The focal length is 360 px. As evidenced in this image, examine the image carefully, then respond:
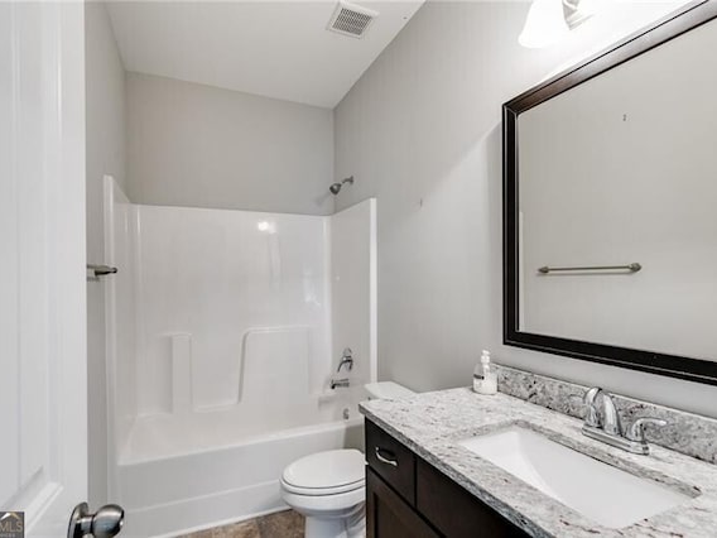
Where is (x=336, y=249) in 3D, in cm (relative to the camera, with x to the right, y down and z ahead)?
(-17, -15, 277)

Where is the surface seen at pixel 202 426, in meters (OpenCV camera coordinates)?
(-1.06, 1.07, 2.40)

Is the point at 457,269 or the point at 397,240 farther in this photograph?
the point at 397,240

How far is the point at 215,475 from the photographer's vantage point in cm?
191

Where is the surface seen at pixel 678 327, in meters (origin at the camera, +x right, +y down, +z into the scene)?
(0.77, 0.14, 0.88)

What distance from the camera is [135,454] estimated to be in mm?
1857

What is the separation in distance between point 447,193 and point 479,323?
60 cm

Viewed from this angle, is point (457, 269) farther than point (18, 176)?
Yes

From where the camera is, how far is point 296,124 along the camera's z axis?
2.86 m

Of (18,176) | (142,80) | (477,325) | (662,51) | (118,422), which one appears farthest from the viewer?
(142,80)

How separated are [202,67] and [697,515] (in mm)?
2915

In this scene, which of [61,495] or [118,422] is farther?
[118,422]

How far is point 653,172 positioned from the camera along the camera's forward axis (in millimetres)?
932

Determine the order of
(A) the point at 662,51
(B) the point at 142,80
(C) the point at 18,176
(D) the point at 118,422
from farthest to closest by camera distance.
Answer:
1. (B) the point at 142,80
2. (D) the point at 118,422
3. (A) the point at 662,51
4. (C) the point at 18,176

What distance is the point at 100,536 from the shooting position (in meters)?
0.53

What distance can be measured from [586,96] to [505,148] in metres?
0.29

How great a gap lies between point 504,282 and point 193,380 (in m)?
2.13

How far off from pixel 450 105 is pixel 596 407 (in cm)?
130

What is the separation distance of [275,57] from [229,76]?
17.0 inches

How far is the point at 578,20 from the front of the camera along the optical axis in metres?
1.10

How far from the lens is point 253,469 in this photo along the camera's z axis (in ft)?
6.51

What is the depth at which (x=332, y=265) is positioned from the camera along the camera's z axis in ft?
9.33

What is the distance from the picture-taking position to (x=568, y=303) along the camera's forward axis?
1142 mm
